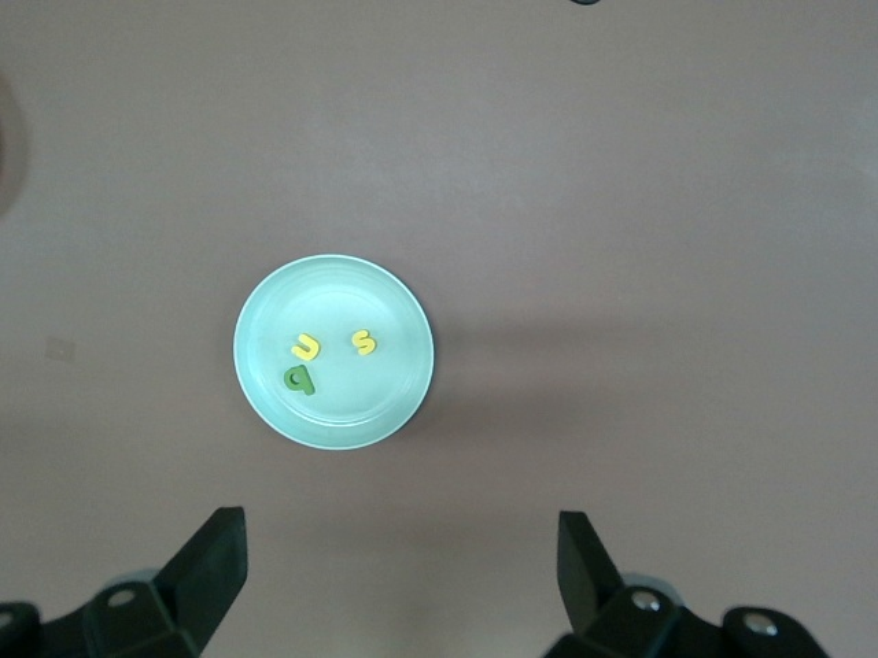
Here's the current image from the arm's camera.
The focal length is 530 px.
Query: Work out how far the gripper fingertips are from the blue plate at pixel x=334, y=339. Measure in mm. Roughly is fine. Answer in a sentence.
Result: From the end effector fingertips to the blue plate it is 397 mm.
